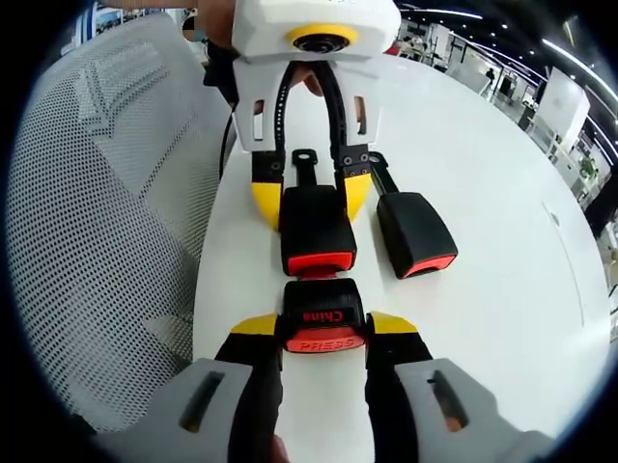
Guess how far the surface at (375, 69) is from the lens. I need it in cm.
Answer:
Depth: 9.6 cm.
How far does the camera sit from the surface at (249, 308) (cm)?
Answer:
13.3 cm.
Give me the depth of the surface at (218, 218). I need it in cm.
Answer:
Estimated at 17.5 cm.
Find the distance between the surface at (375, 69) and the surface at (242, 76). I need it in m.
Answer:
That's roughly 0.081 m.
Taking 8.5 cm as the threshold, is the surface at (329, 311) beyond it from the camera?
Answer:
yes
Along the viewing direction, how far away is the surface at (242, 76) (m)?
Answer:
Roughly 0.088 m.
